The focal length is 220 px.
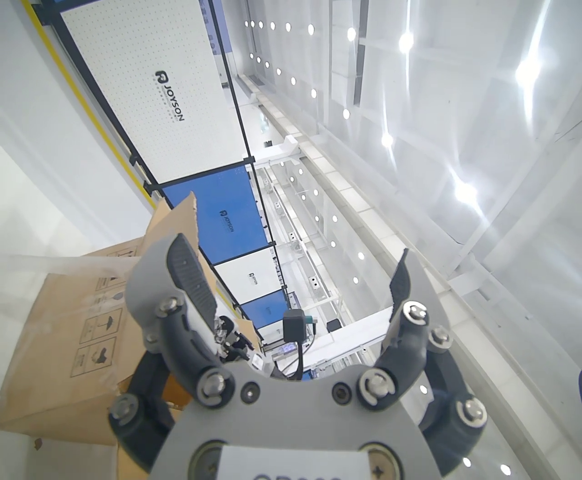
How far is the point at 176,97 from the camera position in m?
1.87

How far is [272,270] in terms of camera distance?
165.16 inches

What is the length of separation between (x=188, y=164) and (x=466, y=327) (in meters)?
5.71

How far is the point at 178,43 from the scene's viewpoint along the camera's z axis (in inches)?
63.95

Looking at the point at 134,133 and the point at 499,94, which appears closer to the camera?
the point at 134,133

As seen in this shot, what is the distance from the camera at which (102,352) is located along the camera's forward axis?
9.02 inches

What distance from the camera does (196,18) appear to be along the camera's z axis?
1.55m

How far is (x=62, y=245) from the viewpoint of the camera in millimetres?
368

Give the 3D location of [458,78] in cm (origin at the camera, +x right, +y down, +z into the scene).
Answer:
(262.9, -264.6, 329.9)

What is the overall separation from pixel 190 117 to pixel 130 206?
3.274 feet

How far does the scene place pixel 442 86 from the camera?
3.61m

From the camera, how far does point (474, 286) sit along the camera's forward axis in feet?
13.79

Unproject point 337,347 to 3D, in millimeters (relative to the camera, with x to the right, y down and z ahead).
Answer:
(964, 2527, 5097)

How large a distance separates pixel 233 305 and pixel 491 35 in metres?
6.15

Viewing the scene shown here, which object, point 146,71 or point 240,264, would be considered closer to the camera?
point 146,71

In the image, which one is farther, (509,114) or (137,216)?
(509,114)

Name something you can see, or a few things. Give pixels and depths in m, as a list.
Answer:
- box [63,337]: 0.244 m

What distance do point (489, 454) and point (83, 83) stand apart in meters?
8.25
